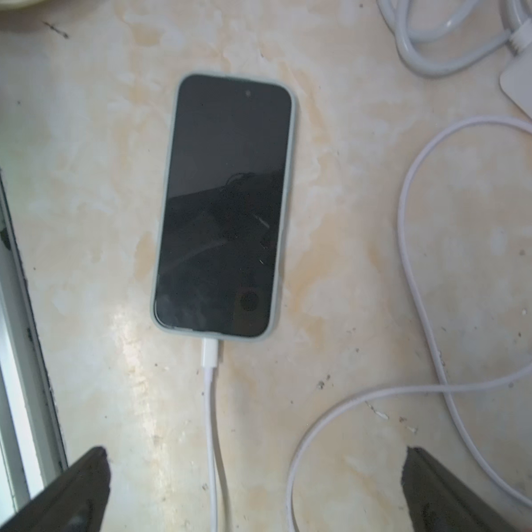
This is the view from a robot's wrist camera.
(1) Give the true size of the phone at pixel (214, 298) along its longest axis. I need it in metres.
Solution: 0.150
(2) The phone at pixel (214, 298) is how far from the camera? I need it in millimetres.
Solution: 180
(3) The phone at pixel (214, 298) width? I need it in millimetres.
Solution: 74
